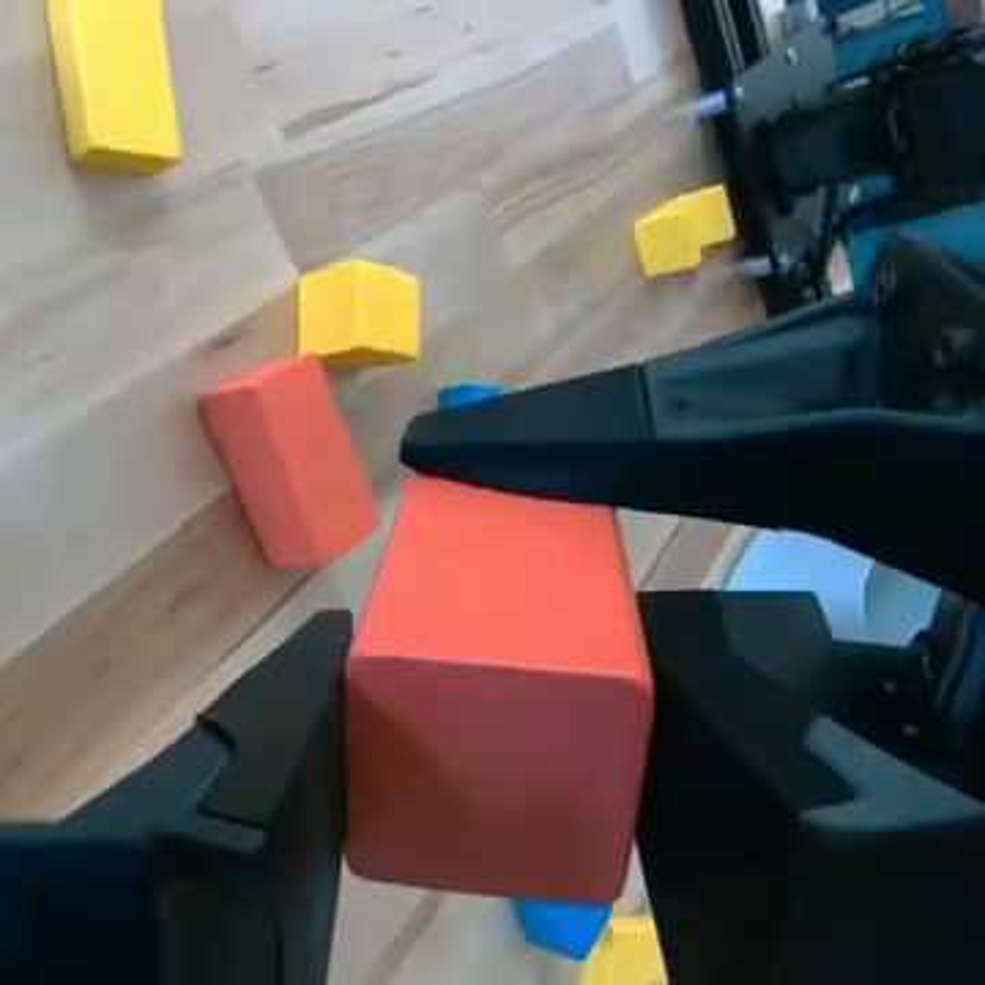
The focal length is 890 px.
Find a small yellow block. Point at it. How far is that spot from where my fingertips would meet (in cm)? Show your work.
Where the fingertips would meet: at (482, 656), depth ≈ 11.0 cm
Small yellow block: at (359, 318), depth ≈ 29.3 cm
Forward = object depth - fingertip depth = 29.3 - 11.0 = 18.3 cm
Right of the fingertips ≈ -2.3 cm
Down from the fingertips ≈ -7.9 cm
Total distance = √(forward² + right² + down²) = √(18.3² + (-2.3)² + (-7.9)²) = 20.1 cm
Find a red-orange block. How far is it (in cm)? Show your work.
Position in the image: (499, 685)
Edge pixels: (350, 671), (650, 714)
Size in the image = √((650 - 350)² + (714 - 671)²) = 303 px
Physical size ≈ 2.9 cm
Distance = focal length × physical size / size in the image = 890 × 2.9 / 303 = 8.5 cm
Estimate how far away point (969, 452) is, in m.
0.10
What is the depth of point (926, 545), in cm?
11.1
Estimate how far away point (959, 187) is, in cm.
49.7
